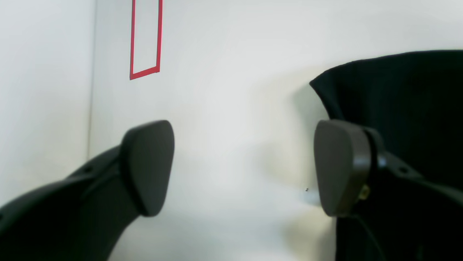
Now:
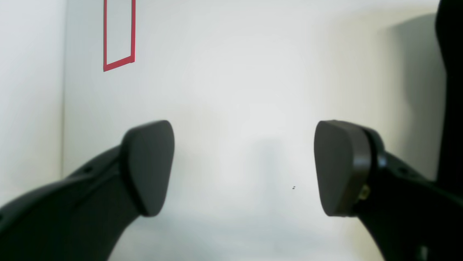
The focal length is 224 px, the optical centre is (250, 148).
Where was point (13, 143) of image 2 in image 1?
[45, 144]
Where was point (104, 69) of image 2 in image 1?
[131, 77]
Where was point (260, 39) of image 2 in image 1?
[278, 53]
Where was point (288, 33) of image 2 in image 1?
[304, 49]
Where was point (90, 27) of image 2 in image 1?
[117, 38]
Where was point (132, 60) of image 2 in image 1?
[157, 69]
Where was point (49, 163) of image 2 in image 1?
[76, 163]
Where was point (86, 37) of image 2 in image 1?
[114, 47]
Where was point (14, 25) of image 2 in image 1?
[49, 36]
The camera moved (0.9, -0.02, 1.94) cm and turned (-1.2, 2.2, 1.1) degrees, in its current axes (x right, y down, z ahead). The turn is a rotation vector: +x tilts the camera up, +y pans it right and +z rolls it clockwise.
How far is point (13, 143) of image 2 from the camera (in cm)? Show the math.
In image 1: (45, 144)
Lens distortion: too large to triangulate
Estimated depth ≈ 36.3 cm
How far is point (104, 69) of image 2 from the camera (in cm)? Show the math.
In image 1: (131, 77)
Lens distortion: small
Without the rotation = (131, 77) rotated by (1.2, -2.2, -1.1) degrees = (117, 73)
Disparity in x = 117 - 104 = 13 px
Pixels from centre = 117 - 250 = -133 px
Depth = (focal length * move right - pixels from centre * move ahead) / disparity = (224 * 0.9 - (-133) * 1.94) / 13 = (201.6 - (-258.02)) / 13 = 459.62 / 13 = 35.4 cm
